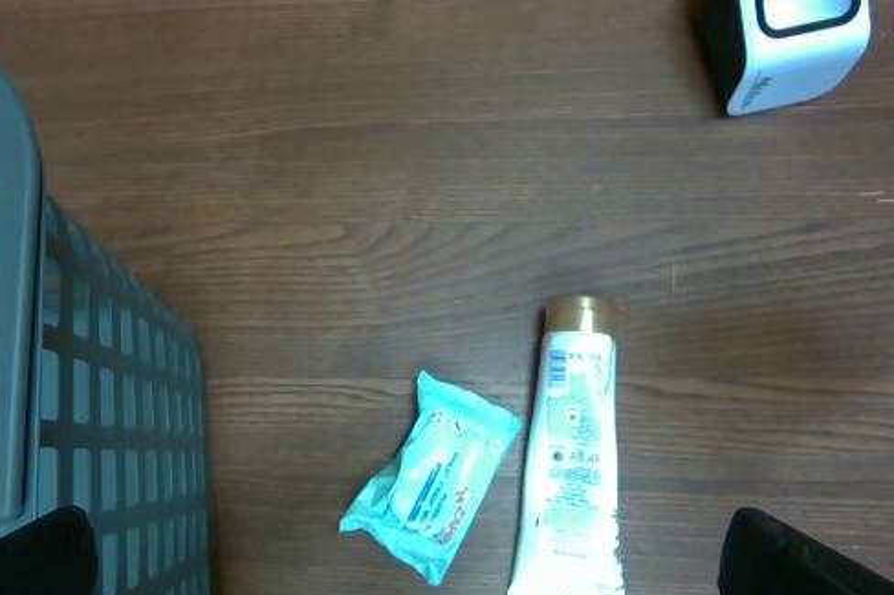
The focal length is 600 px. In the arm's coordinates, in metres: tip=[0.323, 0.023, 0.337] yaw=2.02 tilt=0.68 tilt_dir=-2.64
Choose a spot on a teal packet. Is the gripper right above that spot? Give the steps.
Teal packet: at (414, 506)
Spot straight below the gripper: (416, 485)
Error right in the picture ≈ -0.002 m
Error up in the picture ≈ -0.013 m
Picture right, in the arm's axes = (cos(yaw), sin(yaw)) = (cos(2.02), sin(2.02)) = (-0.434, 0.901)
Picture up, in the arm's axes = (-sin(yaw), cos(yaw)) = (-0.901, -0.434)
Move = error right × picture right + error up × picture up = -0.002 × (-0.434, 0.901) + (-0.013) × (-0.901, -0.434) = (0.013, 0.004) m
Target = tip + move = (0.323, 0.023) + (0.013, 0.004) = (0.336, 0.027) m
Length of the move = √(0.013² + 0.004²) = 0.014 m
Lined up (within 0.02 m)? 0.014 < 0.02, so yes
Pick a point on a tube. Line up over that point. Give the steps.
Tube: at (568, 570)
Spot straight below the gripper: (416, 485)
Error right in the picture ≈ 0.098 m
Error up in the picture ≈ -0.053 m
Picture right, in the arm's axes = (cos(yaw), sin(yaw)) = (cos(2.02), sin(2.02)) = (-0.434, 0.901)
Picture up, in the arm's axes = (-sin(yaw), cos(yaw)) = (-0.901, -0.434)
Move = error right × picture right + error up × picture up = 0.098 × (-0.434, 0.901) + (-0.053) × (-0.901, -0.434) = (0.005, 0.111) m
Target = tip + move = (0.323, 0.023) + (0.005, 0.111) = (0.328, 0.134) m
Length of the move = √(0.005² + 0.111²) = 0.111 m
Lined up before the move (within 0.02 m)? 0.111 ≥ 0.02, so no
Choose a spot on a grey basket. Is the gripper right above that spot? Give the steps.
Grey basket: at (6, 409)
Spot straight below the gripper: (416, 485)
Error right in the picture ≈ -0.114 m
Error up in the picture ≈ 0.026 m
Picture right, in the arm's axes = (cos(yaw), sin(yaw)) = (cos(2.02), sin(2.02)) = (-0.434, 0.901)
Picture up, in the arm's axes = (-sin(yaw), cos(yaw)) = (-0.901, -0.434)
Move = error right × picture right + error up × picture up = -0.114 × (-0.434, 0.901) + 0.026 × (-0.901, -0.434) = (0.026, -0.114) m
Target = tip + move = (0.323, 0.023) + (0.026, -0.114) = (0.349, -0.091) m
Length of the move = √(0.026² + (-0.114)²) = 0.117 m
Lined up (within 0.02 m)? 0.117 ≥ 0.02, so no
